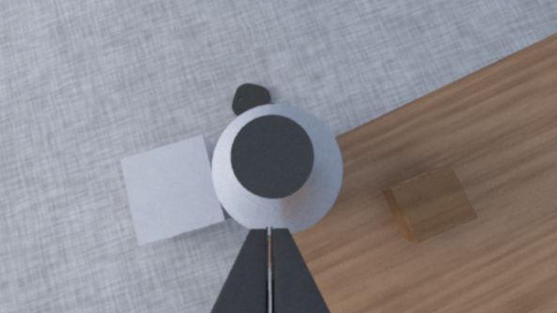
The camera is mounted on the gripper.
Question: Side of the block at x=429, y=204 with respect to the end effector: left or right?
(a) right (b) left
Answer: a

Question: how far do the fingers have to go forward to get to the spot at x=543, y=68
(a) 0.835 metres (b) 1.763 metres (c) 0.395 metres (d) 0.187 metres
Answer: d

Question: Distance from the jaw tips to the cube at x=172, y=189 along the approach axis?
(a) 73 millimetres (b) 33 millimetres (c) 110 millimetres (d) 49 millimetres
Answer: c

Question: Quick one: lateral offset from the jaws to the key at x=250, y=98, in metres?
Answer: Left 0.013 metres.

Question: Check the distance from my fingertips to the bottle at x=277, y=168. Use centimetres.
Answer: 2.7 centimetres.

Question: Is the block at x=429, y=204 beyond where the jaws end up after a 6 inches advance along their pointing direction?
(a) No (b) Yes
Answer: a

